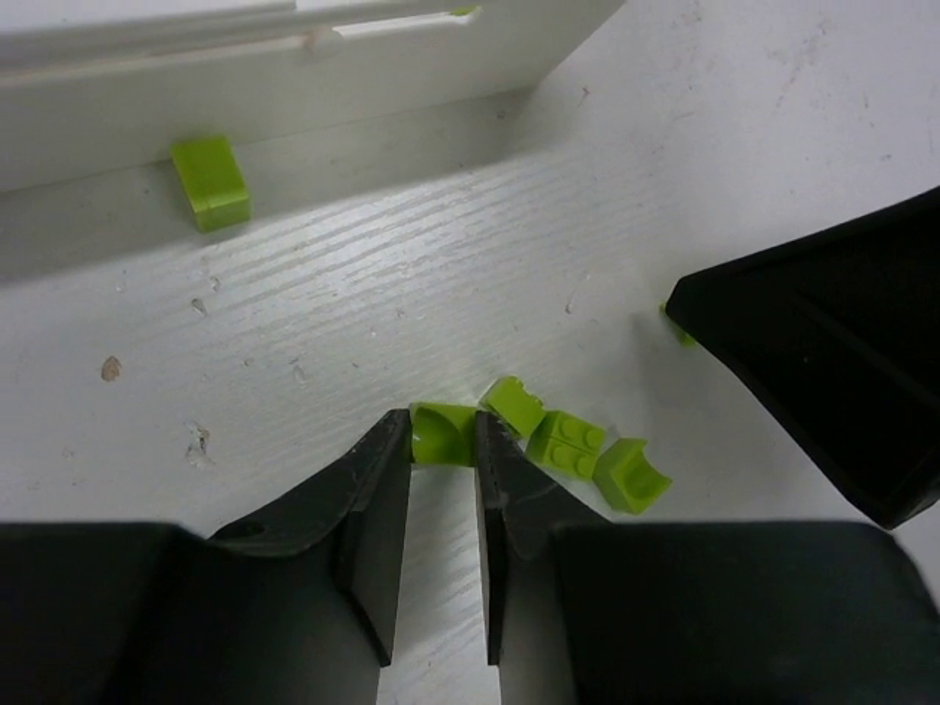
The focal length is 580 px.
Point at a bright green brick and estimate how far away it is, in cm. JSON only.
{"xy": [507, 400], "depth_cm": 15.9}
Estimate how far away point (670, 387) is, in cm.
18.6
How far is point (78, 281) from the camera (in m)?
0.134
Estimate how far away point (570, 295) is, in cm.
17.7
